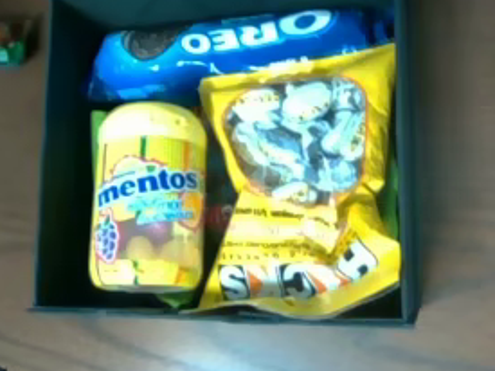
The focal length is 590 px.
### If you cut the photo in half but wanted to keep the Oreo packet at [152, 63], which half would you throw away, left or right?
right

### Looking from the camera, where would a wedge on the Oreo packet at [152, 63] stop it from drifting sideways into the yellow snack packet at [308, 262], right or left?
right

